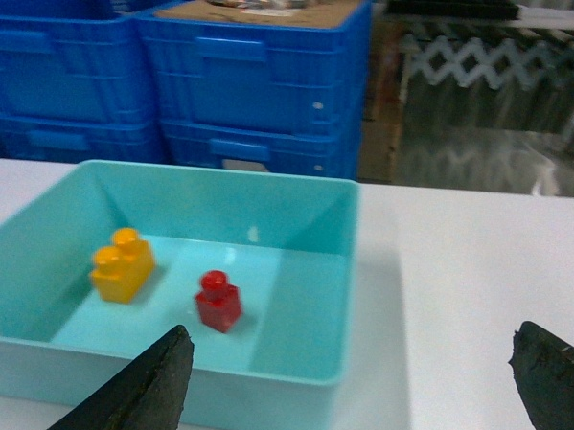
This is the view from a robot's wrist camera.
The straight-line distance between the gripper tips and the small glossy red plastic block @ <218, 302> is 27.1 centimeters.
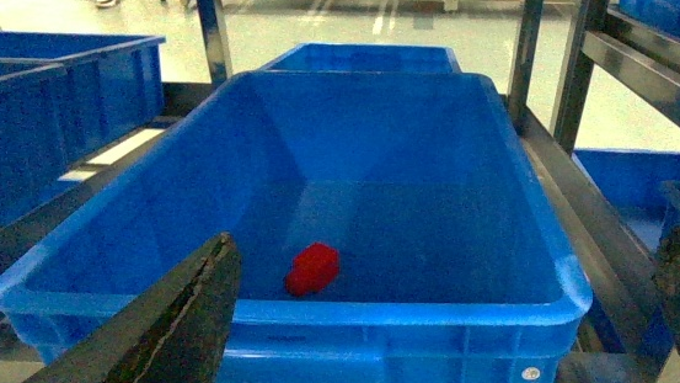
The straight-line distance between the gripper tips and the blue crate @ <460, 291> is 43.1 centimeters.
